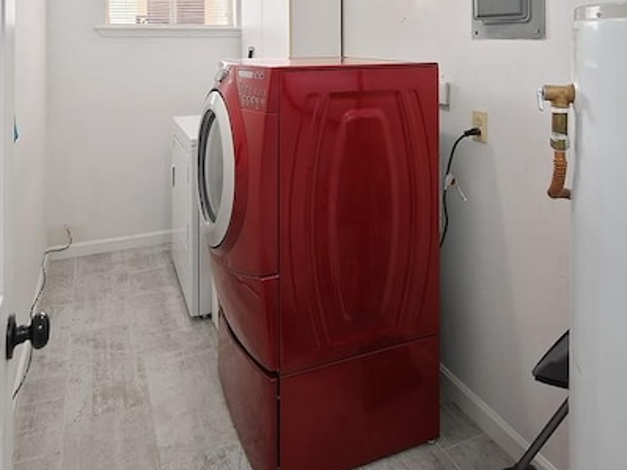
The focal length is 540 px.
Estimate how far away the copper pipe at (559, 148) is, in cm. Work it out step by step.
Edges: (556, 84), (556, 199)
Actual size ≈ 19.5 cm
Apparent size = 199 − 84 = 115 px
Depth = focal length × actual size / apparent size = 540 × 19.5 / 115 = 91.6 cm
